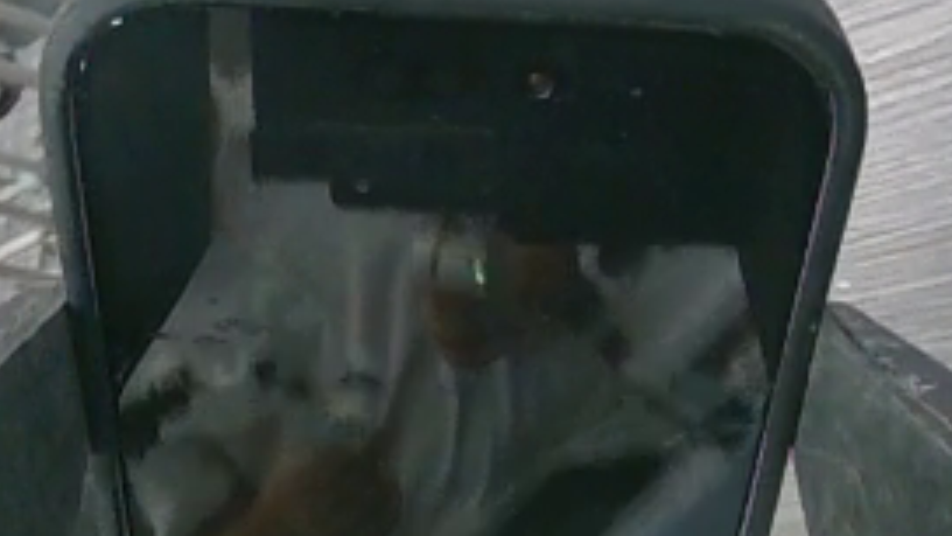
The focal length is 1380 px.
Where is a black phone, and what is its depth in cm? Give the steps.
Position in the image: (453, 229)
Edge pixels: (89, 407), (788, 445)
Apparent span = √((788 - 89)² + (445 - 407)²) = 700 px
Physical span ≈ 7.3 cm
Depth = focal length × physical span / apparent span = 1380 × 7.3 / 700 = 14.4 cm
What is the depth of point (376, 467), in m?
0.146
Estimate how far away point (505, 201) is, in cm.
13.0
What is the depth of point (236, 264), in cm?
13.4
